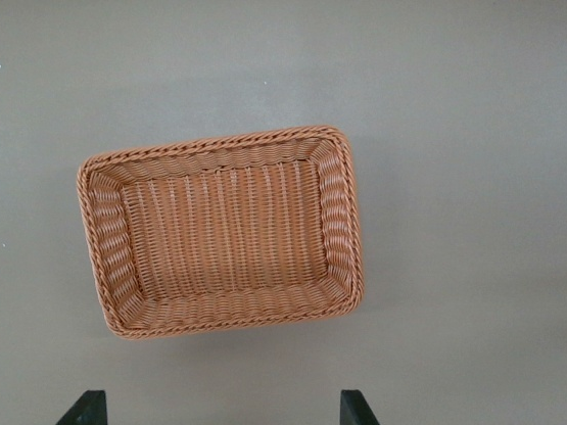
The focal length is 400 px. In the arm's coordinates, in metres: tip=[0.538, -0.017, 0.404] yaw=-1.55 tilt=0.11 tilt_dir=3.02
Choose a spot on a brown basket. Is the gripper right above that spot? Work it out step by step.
Brown basket: at (114, 296)
Where the gripper would land: (246, 239)
Offset right in the image ≈ -0.176 m
Offset up in the image ≈ -0.066 m
Image right, in the arm's axes = (cos(yaw), sin(yaw)) = (cos(-1.55), sin(-1.55)) = (0.021, -1.000)
Image up, in the arm's axes = (-sin(yaw), cos(yaw)) = (1.000, 0.021)
Move = offset right × image right + offset up × image up = -0.176 × (0.021, -1.000) + (-0.066) × (1.000, 0.021) = (-0.070, 0.175) m
New position = tip + move = (0.538, -0.017) + (-0.070, 0.175) = (0.468, 0.158) m
Distance to move = √((-0.070)² + 0.175²) = 0.188 m
Lined up (within 0.02 m)? 0.188 ≥ 0.02, so no
